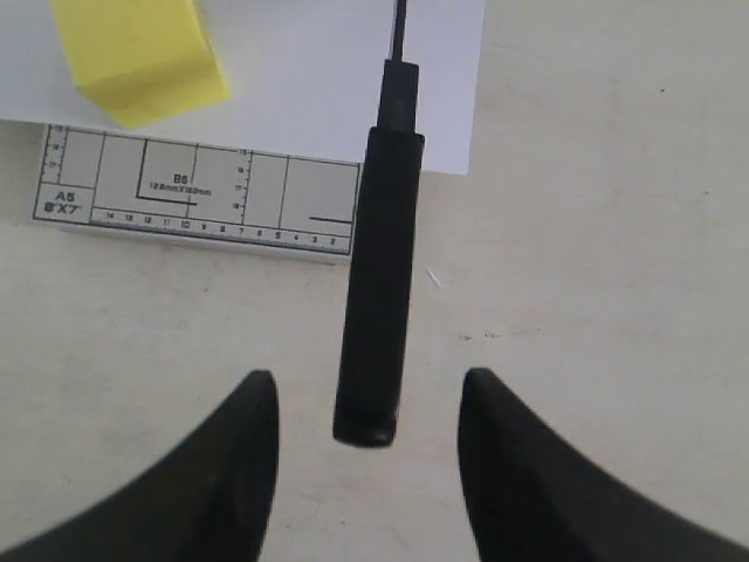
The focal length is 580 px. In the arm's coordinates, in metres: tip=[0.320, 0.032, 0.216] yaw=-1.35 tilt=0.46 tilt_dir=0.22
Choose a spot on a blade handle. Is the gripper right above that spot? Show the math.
Blade handle: at (382, 294)
Going straight down, the gripper lands at: (367, 385)
Error right in the image ≈ 0.004 m
Error up in the image ≈ 0.026 m
Image right, in the arm's axes = (cos(yaw), sin(yaw)) = (cos(-1.35), sin(-1.35)) = (0.219, -0.976)
Image up, in the arm's axes = (-sin(yaw), cos(yaw)) = (0.976, 0.219)
Move = error right × image right + error up × image up = 0.004 × (0.219, -0.976) + 0.026 × (0.976, 0.219) = (0.026, 0.002) m
New position = tip + move = (0.320, 0.032) + (0.026, 0.002) = (0.346, 0.034) m
Distance to move = √(0.026² + 0.002²) = 0.026 m
Lined up (within 0.02 m)? 0.026 ≥ 0.02, so no
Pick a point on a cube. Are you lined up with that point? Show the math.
Cube: at (142, 52)
Going straight down, the gripper lands at: (367, 385)
Error right in the image ≈ -0.104 m
Error up in the image ≈ 0.137 m
Image right, in the arm's axes = (cos(yaw), sin(yaw)) = (cos(-1.35), sin(-1.35)) = (0.219, -0.976)
Image up, in the arm's axes = (-sin(yaw), cos(yaw)) = (0.976, 0.219)
Move = error right × image right + error up × image up = -0.104 × (0.219, -0.976) + 0.137 × (0.976, 0.219) = (0.111, 0.132) m
New position = tip + move = (0.320, 0.032) + (0.111, 0.132) = (0.431, 0.164) m
Distance to move = √(0.111² + 0.132²) = 0.172 m
Lined up (within 0.02 m)? 0.172 ≥ 0.02, so no
